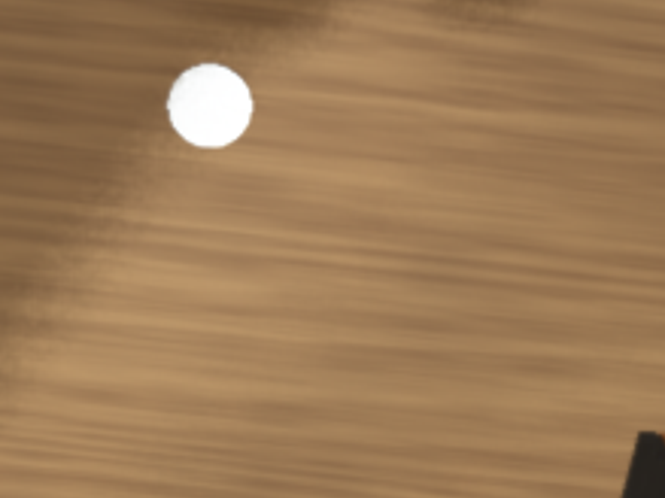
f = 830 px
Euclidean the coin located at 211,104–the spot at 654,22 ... 12.7 centimetres
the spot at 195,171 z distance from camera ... 25.3 centimetres
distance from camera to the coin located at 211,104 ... 24.4 centimetres
